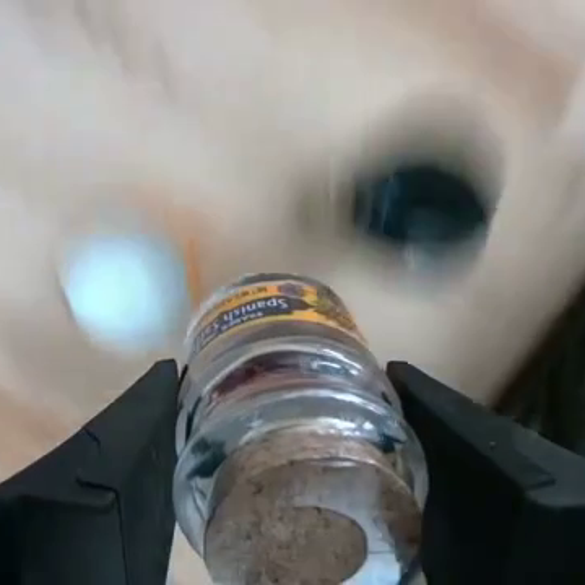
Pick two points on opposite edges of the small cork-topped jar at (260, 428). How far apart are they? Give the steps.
Actual size ≈ 3.6 cm
Opposite edges: (177, 428), (408, 428)
Size in pixels = 408 - 177 = 231 px
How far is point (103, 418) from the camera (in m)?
0.078
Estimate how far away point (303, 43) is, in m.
0.240
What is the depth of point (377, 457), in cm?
7.3
